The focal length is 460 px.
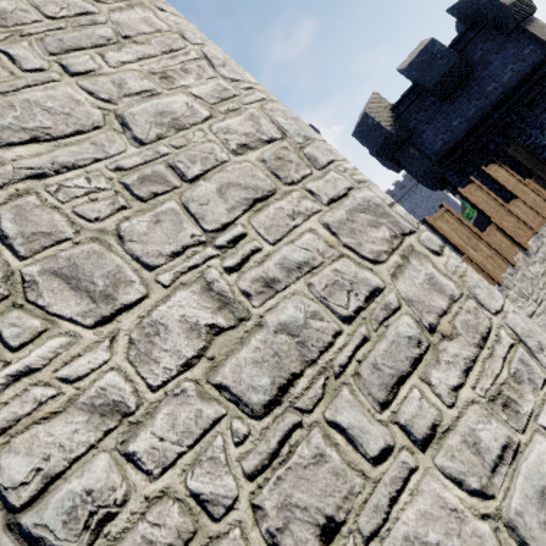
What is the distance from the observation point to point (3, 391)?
6.74 ft

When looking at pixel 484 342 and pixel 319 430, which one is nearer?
pixel 319 430

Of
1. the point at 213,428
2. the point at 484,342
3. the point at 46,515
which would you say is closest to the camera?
the point at 46,515

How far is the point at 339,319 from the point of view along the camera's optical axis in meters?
3.18

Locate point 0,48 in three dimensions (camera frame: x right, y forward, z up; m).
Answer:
(-2.16, 3.26, 1.79)

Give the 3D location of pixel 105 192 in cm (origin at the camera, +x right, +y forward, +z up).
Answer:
(-113, 293, 54)

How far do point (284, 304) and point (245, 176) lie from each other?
3.75 ft

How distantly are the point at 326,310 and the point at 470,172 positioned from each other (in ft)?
53.6

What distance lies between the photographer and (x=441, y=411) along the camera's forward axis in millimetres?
3115

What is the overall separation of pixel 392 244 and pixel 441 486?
1748mm

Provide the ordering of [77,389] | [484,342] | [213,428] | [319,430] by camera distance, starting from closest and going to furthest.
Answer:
[77,389] → [213,428] → [319,430] → [484,342]

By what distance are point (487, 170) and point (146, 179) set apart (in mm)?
13378

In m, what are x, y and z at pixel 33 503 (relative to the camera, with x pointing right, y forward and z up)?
(-1.01, 1.90, -0.97)

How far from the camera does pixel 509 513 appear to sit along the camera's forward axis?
2.91 metres

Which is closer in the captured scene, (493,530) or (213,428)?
(213,428)

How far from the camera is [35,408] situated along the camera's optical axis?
2.08m

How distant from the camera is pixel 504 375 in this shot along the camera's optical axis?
3.53 metres

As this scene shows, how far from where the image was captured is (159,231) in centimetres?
295

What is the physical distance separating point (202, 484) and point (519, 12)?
18681 millimetres

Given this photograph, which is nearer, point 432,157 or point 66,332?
point 66,332

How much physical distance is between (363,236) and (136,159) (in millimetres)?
1863

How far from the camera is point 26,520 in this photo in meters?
1.86

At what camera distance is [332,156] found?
4.27 metres
